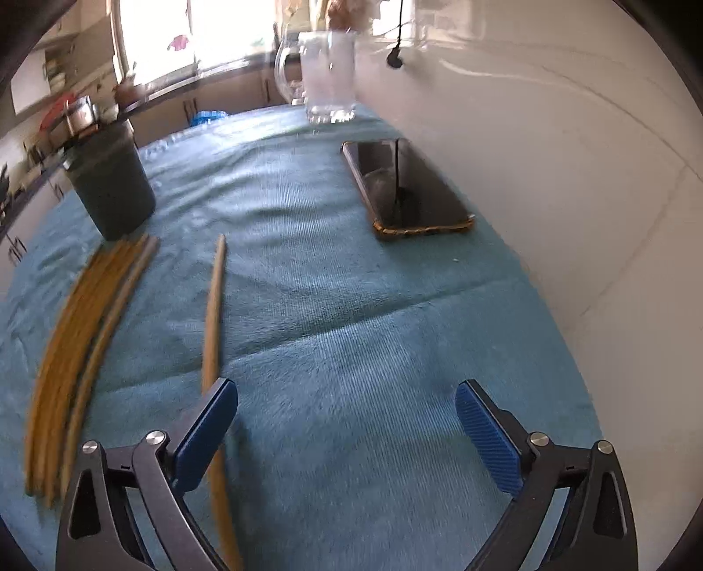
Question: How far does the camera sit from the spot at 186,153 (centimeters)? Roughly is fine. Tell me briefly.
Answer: That's 32cm.

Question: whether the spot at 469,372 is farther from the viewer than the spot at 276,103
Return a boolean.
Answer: false

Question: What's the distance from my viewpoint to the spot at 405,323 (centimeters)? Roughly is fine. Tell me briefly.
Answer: Depth: 15cm.

